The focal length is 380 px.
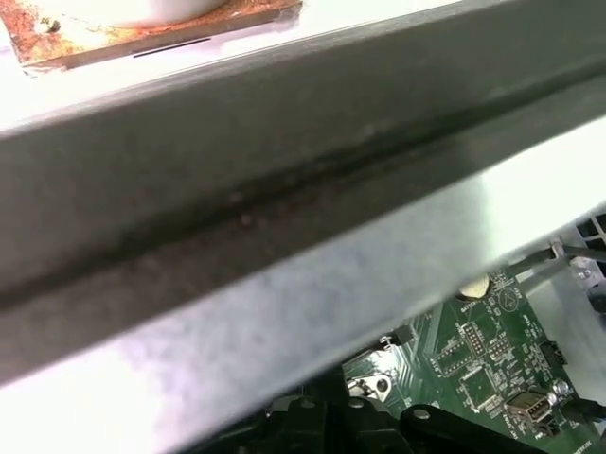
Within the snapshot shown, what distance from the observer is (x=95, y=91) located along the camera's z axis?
0.639ft

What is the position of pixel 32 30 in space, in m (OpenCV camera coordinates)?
(-0.134, -0.100, 0.186)

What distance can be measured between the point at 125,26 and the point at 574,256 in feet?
0.957

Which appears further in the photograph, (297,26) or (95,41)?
(297,26)

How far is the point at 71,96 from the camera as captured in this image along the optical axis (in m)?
0.191

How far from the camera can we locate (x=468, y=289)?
0.607 feet

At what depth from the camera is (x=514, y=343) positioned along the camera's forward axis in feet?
0.633

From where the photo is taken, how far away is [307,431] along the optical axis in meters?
0.091

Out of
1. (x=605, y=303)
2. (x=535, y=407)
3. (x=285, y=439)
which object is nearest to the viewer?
(x=285, y=439)

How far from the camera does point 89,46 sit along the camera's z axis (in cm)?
19.0

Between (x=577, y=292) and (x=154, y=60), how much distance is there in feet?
0.929

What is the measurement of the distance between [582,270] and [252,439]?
230mm

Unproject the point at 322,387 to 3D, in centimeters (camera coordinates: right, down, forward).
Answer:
(0.7, 5.1, 12.3)

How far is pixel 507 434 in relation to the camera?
0.181 meters

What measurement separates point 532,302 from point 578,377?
0.048 m

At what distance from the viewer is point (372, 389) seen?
169 mm

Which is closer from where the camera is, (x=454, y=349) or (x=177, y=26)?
(x=454, y=349)

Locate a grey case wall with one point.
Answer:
(238,189)
